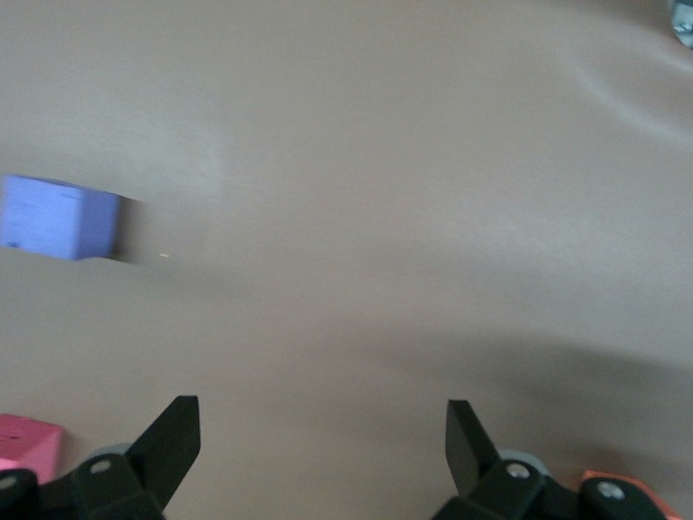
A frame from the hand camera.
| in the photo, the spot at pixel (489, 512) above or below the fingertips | below |
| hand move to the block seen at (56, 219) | 22.7 cm left, then 8.3 cm up, then 17.9 cm forward |
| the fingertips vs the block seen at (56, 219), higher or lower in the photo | lower |
